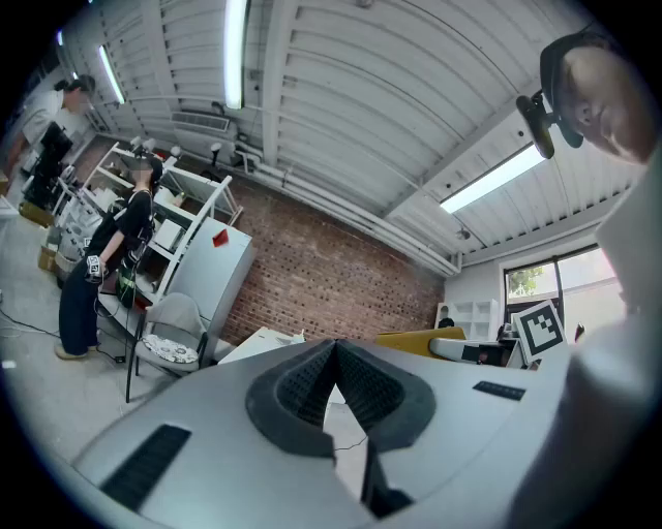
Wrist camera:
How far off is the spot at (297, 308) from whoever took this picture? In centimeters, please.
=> 198.0 centimeters
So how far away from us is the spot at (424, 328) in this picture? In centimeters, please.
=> 257.0 centimeters
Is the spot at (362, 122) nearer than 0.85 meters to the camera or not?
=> no
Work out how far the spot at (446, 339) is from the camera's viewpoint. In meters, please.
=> 0.189 meters
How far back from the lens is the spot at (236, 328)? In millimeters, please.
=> 1674 millimeters
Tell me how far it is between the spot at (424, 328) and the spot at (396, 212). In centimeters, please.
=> 214.9 centimeters
